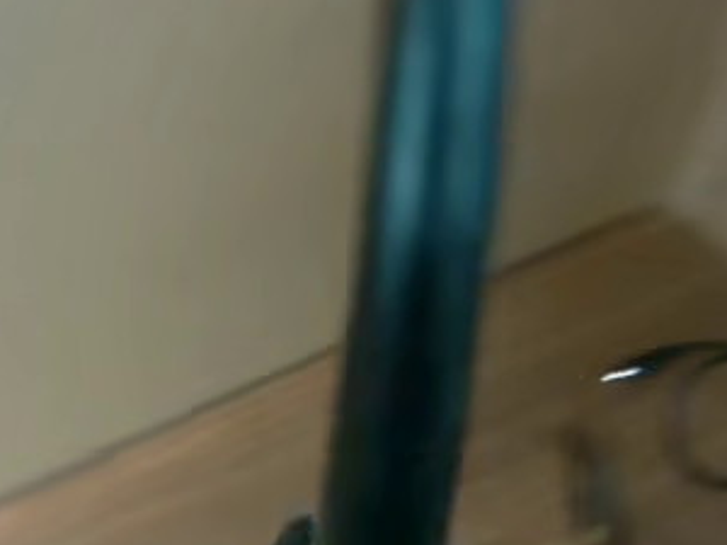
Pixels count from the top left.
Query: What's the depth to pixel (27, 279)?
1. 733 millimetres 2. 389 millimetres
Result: 2
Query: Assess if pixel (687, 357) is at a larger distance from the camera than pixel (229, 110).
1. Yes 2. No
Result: 1
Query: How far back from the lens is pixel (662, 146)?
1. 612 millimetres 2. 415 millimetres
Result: 1
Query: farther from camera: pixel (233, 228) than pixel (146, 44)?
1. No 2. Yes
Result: 2
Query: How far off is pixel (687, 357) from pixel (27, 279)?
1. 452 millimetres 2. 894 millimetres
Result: 1
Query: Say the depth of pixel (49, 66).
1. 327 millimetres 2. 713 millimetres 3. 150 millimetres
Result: 1
